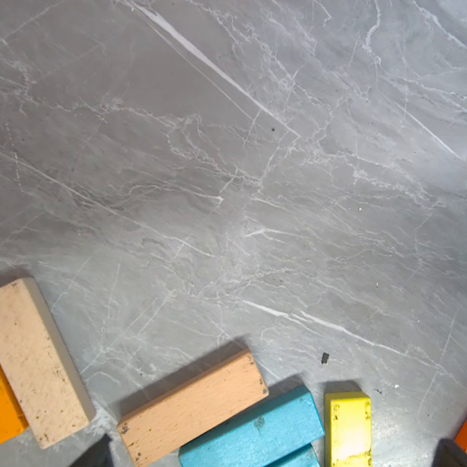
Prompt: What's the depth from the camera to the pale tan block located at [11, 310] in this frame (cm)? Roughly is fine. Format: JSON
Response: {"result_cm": 20}

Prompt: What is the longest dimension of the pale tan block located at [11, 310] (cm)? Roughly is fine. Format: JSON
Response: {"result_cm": 9}

